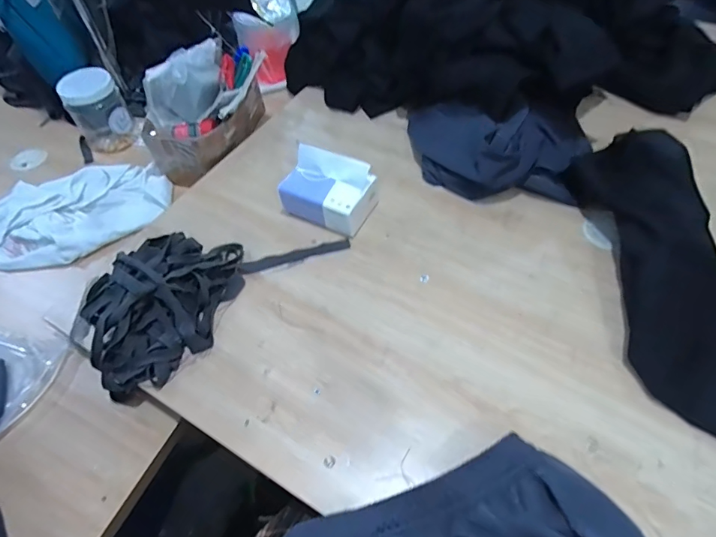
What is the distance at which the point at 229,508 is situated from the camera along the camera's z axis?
1.052 metres

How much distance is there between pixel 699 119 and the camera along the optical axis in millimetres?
769

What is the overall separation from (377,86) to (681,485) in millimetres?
714

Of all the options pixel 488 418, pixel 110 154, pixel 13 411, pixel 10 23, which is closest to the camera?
pixel 488 418

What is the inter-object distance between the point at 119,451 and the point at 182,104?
0.546 meters

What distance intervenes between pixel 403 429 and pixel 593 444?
0.193m

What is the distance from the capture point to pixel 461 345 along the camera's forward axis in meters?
0.532

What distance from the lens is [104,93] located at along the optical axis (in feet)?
2.497

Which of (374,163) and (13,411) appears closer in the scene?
(13,411)

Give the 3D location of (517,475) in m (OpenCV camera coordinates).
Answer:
(0.148, 0.193, 0.416)

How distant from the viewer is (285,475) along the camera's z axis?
17.79 inches

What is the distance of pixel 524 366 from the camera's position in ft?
1.698

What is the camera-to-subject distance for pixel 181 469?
3.241 feet

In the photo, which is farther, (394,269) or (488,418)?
(394,269)

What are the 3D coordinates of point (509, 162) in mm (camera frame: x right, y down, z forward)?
(211, -148, 623)

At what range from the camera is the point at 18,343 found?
599 mm

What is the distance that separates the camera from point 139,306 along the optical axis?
1.755ft

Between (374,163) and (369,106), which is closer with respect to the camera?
(374,163)

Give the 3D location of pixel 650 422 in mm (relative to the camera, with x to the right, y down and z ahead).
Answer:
(303, 160, 464)

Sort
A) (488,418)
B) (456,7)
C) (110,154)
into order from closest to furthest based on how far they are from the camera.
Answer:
(488,418), (456,7), (110,154)

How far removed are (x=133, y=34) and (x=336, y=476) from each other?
37.31 inches

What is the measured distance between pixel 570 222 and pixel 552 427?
30.2cm

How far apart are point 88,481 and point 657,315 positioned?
0.664 metres
